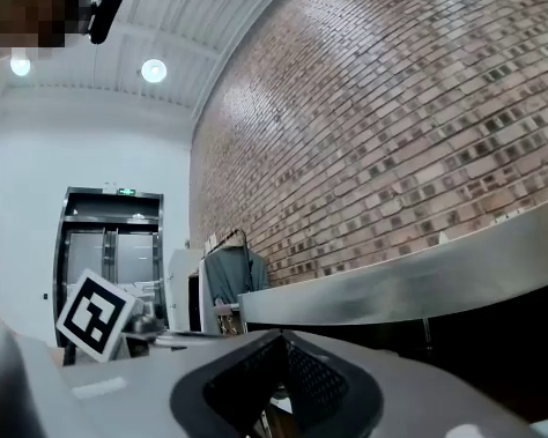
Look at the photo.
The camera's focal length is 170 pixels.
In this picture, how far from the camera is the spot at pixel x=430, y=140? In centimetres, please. 53.4 centimetres
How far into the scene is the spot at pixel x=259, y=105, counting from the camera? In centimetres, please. 163.6 centimetres
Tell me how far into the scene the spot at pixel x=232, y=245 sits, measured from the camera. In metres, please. 1.227 metres
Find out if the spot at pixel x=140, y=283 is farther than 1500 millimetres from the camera Yes
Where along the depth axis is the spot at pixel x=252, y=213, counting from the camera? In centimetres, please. 148.9 centimetres
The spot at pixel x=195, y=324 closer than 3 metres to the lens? Yes
